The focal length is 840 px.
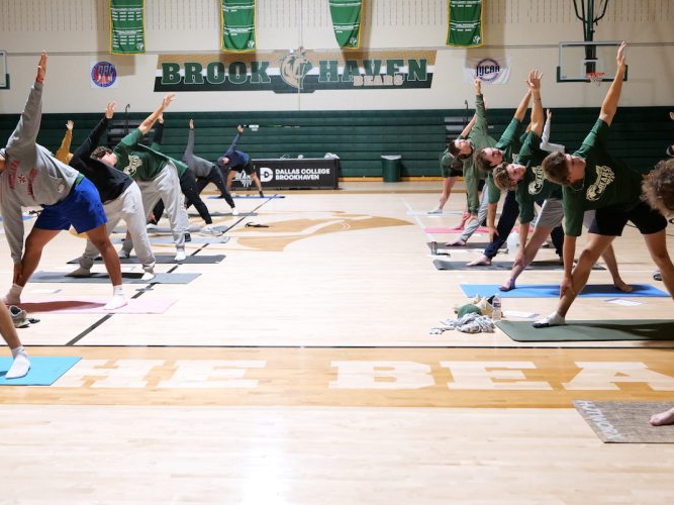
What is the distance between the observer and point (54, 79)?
2027 centimetres

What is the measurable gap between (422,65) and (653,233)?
581 inches

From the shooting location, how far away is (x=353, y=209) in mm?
15015

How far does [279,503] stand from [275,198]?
14.5 meters

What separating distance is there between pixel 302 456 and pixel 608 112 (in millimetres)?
3099

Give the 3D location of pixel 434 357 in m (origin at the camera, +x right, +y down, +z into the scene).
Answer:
(0.61, 0.66, 5.41)

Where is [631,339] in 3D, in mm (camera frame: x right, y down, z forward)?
(1973, 582, 5752)

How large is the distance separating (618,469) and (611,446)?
0.26m

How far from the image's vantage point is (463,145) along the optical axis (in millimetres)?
10012

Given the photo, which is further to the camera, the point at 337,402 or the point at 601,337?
the point at 601,337

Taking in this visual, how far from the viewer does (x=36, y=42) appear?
20.2 meters

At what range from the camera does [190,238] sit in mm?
11342

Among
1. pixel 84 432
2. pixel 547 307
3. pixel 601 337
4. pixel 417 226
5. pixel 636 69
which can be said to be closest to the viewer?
pixel 84 432

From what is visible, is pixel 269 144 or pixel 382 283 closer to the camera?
pixel 382 283

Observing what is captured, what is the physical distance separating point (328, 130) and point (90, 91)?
233 inches

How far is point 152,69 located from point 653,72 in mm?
11954

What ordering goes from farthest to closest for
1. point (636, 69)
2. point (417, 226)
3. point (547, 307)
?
point (636, 69), point (417, 226), point (547, 307)

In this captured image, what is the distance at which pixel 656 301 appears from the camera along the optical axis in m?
7.13

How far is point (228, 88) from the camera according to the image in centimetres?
2036

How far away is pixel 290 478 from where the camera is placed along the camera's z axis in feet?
11.6

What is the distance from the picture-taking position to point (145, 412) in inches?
172

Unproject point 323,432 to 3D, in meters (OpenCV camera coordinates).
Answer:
(-0.06, 0.86, 4.07)
